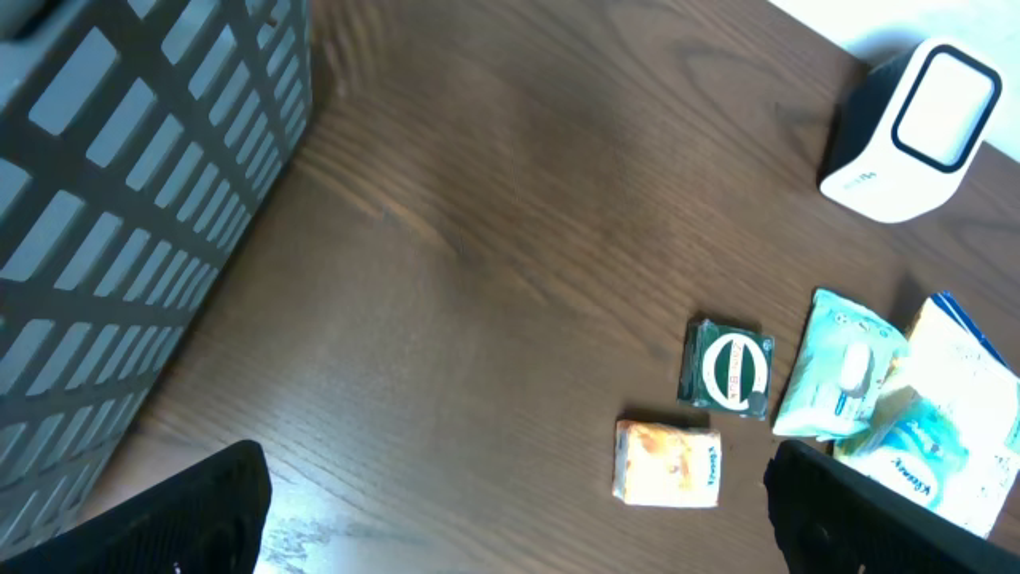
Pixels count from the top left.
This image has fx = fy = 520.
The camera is 36.6 cm above the table.
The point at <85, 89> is 21.3 cm above the table.
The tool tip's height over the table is 27.0 cm.
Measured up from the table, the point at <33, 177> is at 21.1 cm.
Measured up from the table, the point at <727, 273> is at 0.0 cm.
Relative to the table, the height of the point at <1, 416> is 16.0 cm.
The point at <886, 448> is 5.9 cm above the table.
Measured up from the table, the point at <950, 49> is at 8.7 cm.
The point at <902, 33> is 4.0 cm above the table.
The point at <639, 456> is 2.9 cm above the table.
